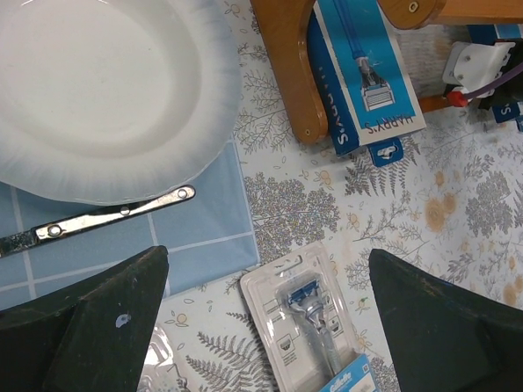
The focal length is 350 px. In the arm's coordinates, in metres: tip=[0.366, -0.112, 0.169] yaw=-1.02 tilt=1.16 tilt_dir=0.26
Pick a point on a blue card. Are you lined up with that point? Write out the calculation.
Blue card: at (365, 79)
Where the gripper would land if lowered straight down: (173, 267)
Error right in the image ~ 0.162 m
Error up in the image ~ 0.184 m
Image right, in the arm's axes = (cos(yaw), sin(yaw)) = (cos(-1.02), sin(-1.02)) = (0.523, -0.852)
Image up, in the arm's axes = (-sin(yaw), cos(yaw)) = (0.852, 0.523)
Move = error right * image right + error up * image up = 0.162 * (0.523, -0.852) + 0.184 * (0.852, 0.523) = (0.241, -0.042) m
New position = tip + move = (0.366, -0.112) + (0.241, -0.042) = (0.607, -0.154) m
Distance to move = sqrt(0.241**2 + (-0.042)**2) = 0.245 m
Lined up (within 0.02 m)? 0.245 >= 0.02, so no
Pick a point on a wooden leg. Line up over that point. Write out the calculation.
Wooden leg: at (291, 61)
Where the gripper would land if lowered straight down: (173, 267)
Error right in the image ~ 0.093 m
Error up in the image ~ 0.193 m
Image right, in the arm's axes = (cos(yaw), sin(yaw)) = (cos(-1.02), sin(-1.02)) = (0.523, -0.852)
Image up, in the arm's axes = (-sin(yaw), cos(yaw)) = (0.852, 0.523)
Move = error right * image right + error up * image up = 0.093 * (0.523, -0.852) + 0.193 * (0.852, 0.523) = (0.213, 0.022) m
New position = tip + move = (0.366, -0.112) + (0.213, 0.022) = (0.579, -0.090) m
Distance to move = sqrt(0.213**2 + 0.022**2) = 0.214 m
Already lined up (within 0.02 m)? 0.214 >= 0.02, so no
